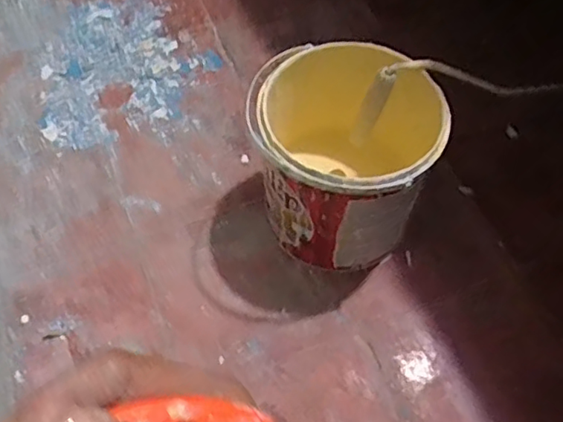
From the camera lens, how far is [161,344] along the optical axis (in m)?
0.621

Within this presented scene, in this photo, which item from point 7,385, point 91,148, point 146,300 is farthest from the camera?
point 91,148

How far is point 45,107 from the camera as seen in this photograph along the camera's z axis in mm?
782

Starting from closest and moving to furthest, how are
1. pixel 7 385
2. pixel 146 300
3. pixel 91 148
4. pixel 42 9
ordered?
pixel 7 385 → pixel 146 300 → pixel 91 148 → pixel 42 9

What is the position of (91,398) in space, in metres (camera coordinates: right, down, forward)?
(-0.052, 0.051, 0.161)

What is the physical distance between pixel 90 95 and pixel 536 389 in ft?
2.168

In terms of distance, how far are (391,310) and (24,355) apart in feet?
1.277

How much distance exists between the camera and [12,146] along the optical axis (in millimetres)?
750

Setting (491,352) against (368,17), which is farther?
(368,17)

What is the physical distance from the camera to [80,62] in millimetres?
821

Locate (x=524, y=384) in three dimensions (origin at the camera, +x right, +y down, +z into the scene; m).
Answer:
(0.269, 0.192, 0.640)

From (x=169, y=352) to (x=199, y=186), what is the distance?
21.0 centimetres

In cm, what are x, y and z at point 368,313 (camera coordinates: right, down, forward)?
(9.5, 11.2, 63.9)

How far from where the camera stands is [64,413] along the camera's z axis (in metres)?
0.151

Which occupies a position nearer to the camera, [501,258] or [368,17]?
[501,258]

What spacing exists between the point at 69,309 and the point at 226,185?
0.748 ft

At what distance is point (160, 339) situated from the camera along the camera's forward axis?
2.048 feet

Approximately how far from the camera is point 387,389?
601 millimetres

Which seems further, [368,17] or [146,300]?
[368,17]

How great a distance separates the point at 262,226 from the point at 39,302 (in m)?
0.258

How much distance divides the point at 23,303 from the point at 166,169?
225 millimetres

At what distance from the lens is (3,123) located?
76.8 centimetres

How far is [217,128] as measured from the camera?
78.0 centimetres
